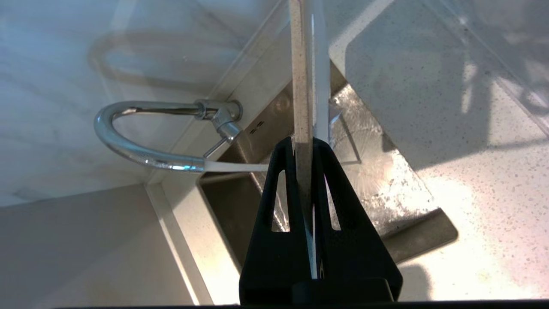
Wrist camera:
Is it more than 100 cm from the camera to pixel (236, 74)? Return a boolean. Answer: false
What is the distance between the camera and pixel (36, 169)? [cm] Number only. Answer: 70.2
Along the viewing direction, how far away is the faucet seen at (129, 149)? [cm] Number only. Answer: 37.6
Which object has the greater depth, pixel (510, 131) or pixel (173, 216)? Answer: pixel (173, 216)
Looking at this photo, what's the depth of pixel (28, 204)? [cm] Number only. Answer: 69.6
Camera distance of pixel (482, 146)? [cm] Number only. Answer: 42.6
